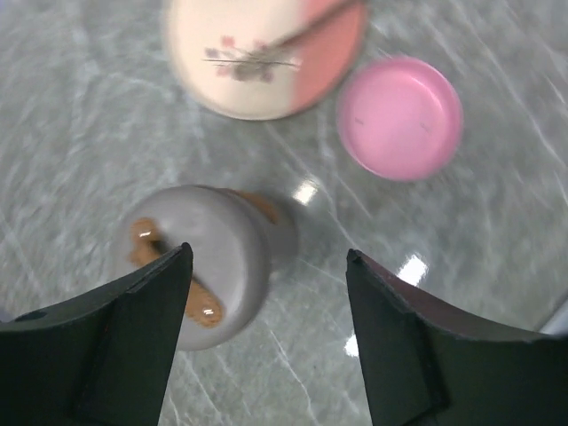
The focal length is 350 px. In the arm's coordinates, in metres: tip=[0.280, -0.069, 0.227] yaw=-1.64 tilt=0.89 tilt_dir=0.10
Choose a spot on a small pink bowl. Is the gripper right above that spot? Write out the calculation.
Small pink bowl: pixel (399, 110)
Where the gripper would land: (321, 231)
Gap right in the picture ≈ 0.077 m
Gap up in the picture ≈ 0.120 m
Picture right, in the arm's axes = (cos(yaw), sin(yaw)) = (cos(-1.64), sin(-1.64)) = (-0.069, -0.998)
Picture up, in the arm's axes = (-sin(yaw), cos(yaw)) = (0.998, -0.069)
Move = gap right · picture right + gap up · picture up = 0.077 · (-0.069, -0.998) + 0.120 · (0.998, -0.069) = (0.114, -0.085) m
Goal = tip + move = (0.280, -0.069) + (0.114, -0.085) = (0.394, -0.154) m
Length of the move = √(0.114² + (-0.085)²) = 0.142 m
Lined up (within 0.02 m)? 0.142 ≥ 0.02, so no
